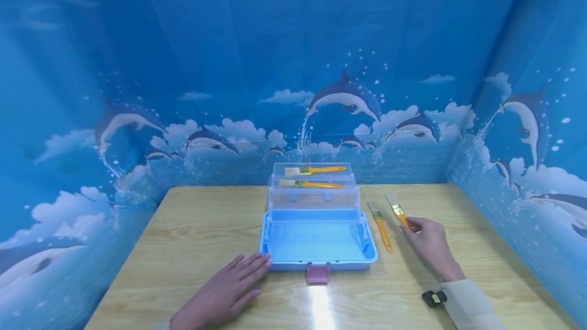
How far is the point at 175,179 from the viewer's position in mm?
746

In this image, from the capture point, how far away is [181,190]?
2.436 ft

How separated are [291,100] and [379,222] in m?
0.453

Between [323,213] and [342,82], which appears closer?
[342,82]

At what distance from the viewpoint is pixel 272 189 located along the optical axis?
58.8cm

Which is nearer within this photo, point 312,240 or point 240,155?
point 312,240

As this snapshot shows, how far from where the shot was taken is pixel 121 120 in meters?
0.539

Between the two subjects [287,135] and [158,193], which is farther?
[158,193]

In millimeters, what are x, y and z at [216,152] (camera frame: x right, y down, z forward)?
(-233, -45, 655)

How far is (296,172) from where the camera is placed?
0.655m

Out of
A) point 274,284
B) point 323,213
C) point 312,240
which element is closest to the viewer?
point 274,284

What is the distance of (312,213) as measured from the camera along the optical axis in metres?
0.659

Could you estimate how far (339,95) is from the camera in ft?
1.784

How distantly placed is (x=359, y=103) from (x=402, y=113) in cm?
12.3

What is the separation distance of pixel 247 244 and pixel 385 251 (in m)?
0.367

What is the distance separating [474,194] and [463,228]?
139mm

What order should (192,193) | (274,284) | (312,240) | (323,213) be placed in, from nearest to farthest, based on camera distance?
(274,284) < (312,240) < (323,213) < (192,193)

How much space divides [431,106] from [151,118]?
743 mm

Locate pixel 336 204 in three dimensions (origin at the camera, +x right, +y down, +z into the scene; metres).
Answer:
(0.133, 0.136, 0.678)

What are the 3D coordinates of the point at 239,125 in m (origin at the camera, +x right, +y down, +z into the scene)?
(-0.151, -0.122, 0.598)

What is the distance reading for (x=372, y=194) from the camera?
0.731 metres

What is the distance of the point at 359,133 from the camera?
616 mm

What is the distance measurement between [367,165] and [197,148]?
533 millimetres
